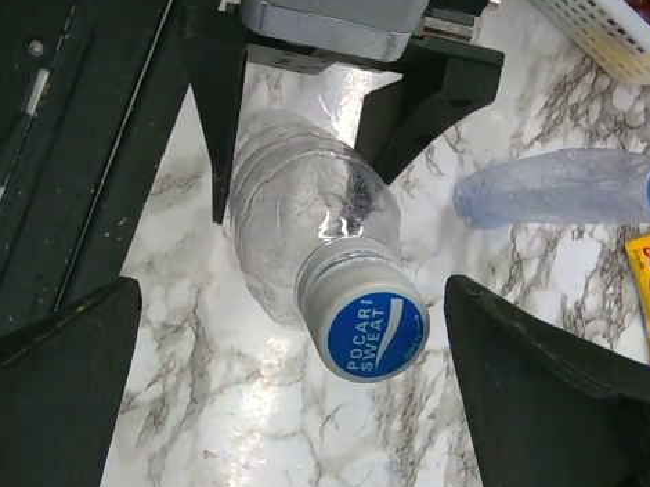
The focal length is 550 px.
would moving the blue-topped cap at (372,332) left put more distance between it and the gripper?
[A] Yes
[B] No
B
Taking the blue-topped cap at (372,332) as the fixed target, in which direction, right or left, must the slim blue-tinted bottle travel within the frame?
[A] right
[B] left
B
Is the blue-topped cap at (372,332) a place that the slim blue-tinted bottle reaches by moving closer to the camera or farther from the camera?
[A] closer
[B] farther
A
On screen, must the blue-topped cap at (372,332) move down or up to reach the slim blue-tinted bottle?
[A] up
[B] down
A
